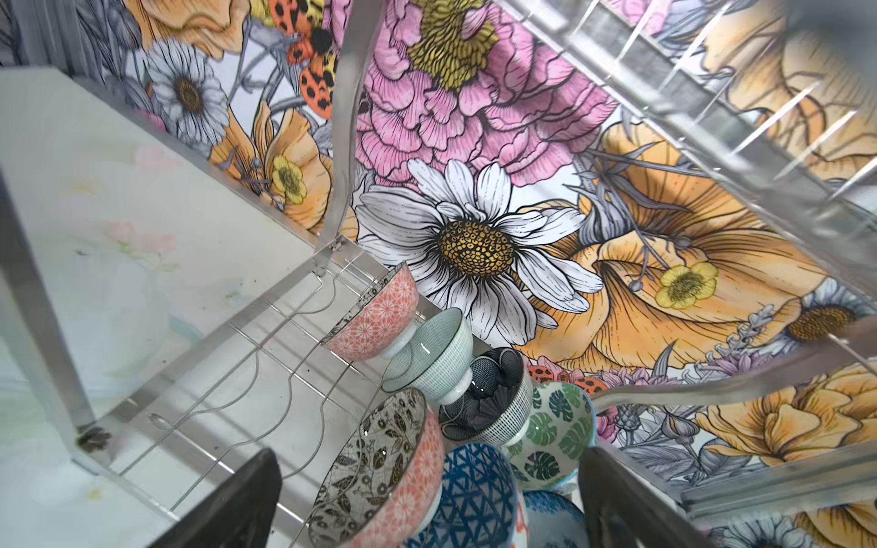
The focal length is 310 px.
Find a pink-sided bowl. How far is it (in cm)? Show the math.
Pixel: (376, 322)
Endpoints: (346, 360), (415, 282)
Apparent span = sqrt((415 - 346)**2 + (360 - 282)**2) = 104 px
Physical span ~ 9.4 cm
Distance from the camera = focal length * physical span / apparent span = 310 * 9.4 / 104 = 28.0 cm
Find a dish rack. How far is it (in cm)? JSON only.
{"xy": [245, 394], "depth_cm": 29.2}
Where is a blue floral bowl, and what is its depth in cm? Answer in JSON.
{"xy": [473, 522], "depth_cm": 26.3}
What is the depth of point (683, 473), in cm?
53.1
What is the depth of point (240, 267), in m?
0.373
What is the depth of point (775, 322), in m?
0.359
